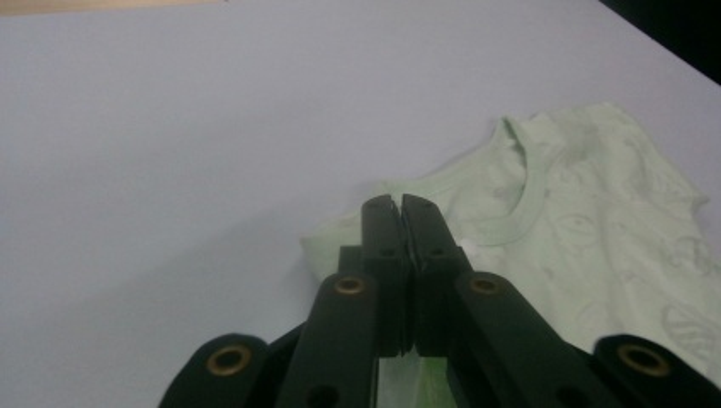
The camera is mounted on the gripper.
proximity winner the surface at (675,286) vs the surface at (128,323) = surface at (128,323)
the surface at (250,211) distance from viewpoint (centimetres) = 14.6
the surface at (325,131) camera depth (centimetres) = 18.1
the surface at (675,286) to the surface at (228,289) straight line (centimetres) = 20.8
